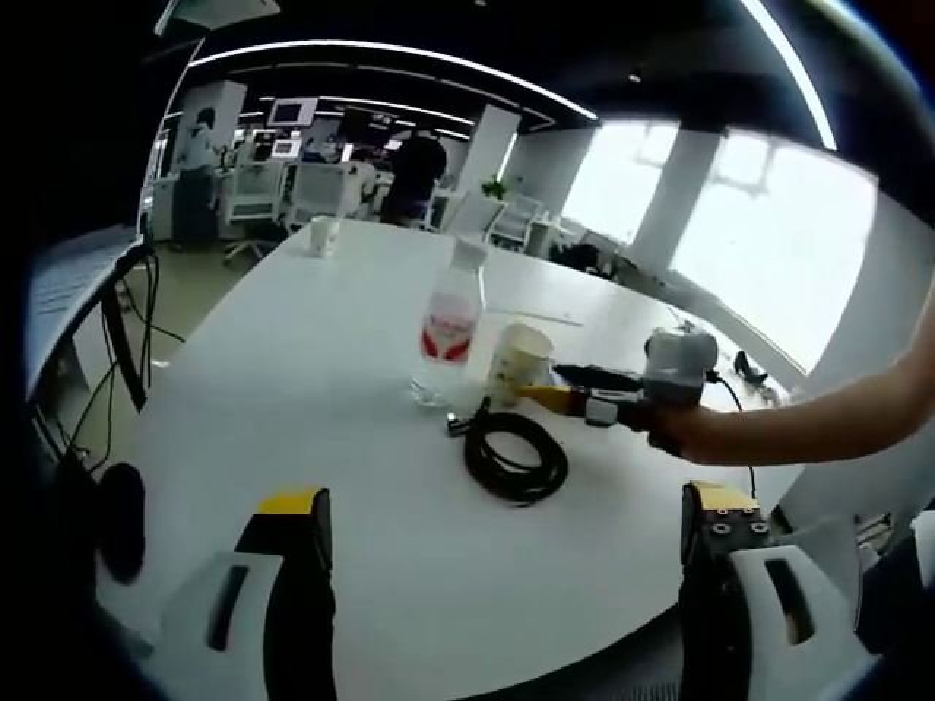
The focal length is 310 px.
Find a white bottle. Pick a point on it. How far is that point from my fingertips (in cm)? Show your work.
Where the fingertips would meet: at (489, 479), depth ≈ 12.4 cm
White bottle: at (456, 303), depth ≈ 27.3 cm
Forward = object depth − fingertip depth = 27.3 − 12.4 = 14.9 cm
Right of the fingertips ≈ -3.2 cm
Down from the fingertips ≈ -10.2 cm
Distance = √(forward² + right² + down²) = √(14.9² + (-3.2)² + (-10.2)²) = 18.3 cm
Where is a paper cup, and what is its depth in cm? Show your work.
Location: (523, 349)
Edge pixels: (494, 356), (539, 375)
Size in pixels = √((539 − 494)² + (375 − 356)²) = 49 px
Physical size ≈ 5.5 cm
Depth = focal length × physical size / size in pixels = 310 × 5.5 / 49 = 34.8 cm
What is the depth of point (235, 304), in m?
0.349
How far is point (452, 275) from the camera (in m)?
0.270
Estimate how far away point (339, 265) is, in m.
0.576
